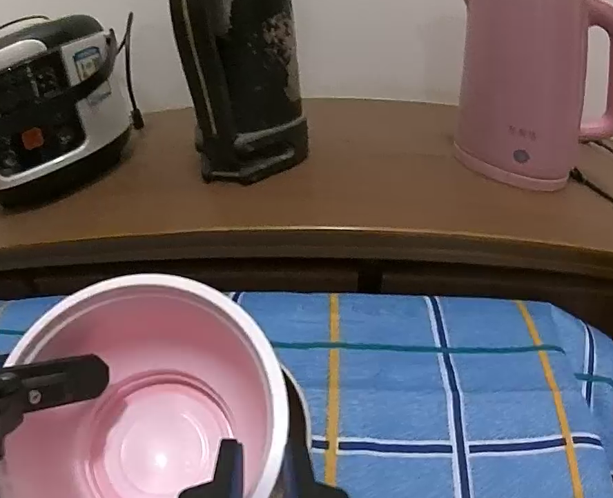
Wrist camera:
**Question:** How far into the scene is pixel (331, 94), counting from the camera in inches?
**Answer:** Somewhere near 26.1 inches.

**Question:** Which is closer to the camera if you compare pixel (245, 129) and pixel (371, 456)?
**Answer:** Pretty sure it's pixel (371, 456).

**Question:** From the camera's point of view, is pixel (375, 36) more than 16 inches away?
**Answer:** Yes.

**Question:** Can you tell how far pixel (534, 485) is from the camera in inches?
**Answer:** Its depth is about 7.9 inches.

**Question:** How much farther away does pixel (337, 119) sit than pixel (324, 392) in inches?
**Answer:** Depth difference is 12.0 inches.

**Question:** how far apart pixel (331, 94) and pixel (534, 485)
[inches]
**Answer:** Estimated: 24.1 inches.

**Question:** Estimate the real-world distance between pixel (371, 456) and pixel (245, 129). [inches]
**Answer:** ~11.7 inches

